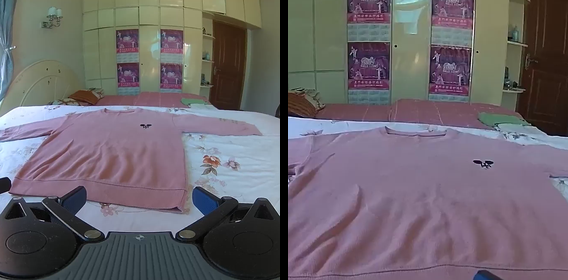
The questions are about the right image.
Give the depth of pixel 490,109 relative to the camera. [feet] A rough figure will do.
approximately 7 ft
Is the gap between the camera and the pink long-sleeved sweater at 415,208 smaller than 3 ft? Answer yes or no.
yes
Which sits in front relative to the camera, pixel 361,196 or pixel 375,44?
pixel 361,196
